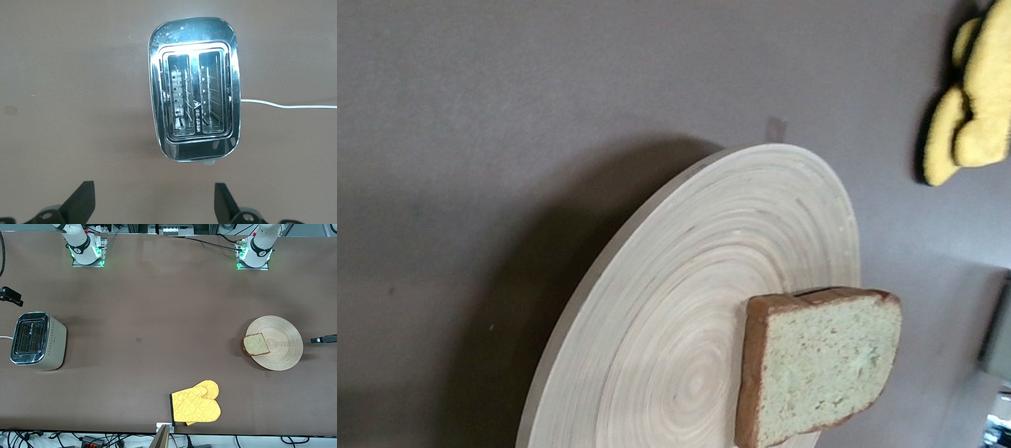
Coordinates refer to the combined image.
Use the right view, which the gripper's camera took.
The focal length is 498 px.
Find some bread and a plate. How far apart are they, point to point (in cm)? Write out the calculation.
Bread: pixel (819, 362), depth ≈ 35.3 cm
Plate: pixel (654, 421), depth ≈ 29.5 cm
Offset in the image plane ≈ 12.3 cm
Depth offset = 35.3 - 29.5 = 5.8 cm
Straight-line distance = √(offset in the image plane² + depth offset²) = √(12.3² + 5.8²) = 13.6 cm
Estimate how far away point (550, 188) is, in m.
0.216
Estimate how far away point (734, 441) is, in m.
0.365
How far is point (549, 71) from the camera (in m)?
0.200
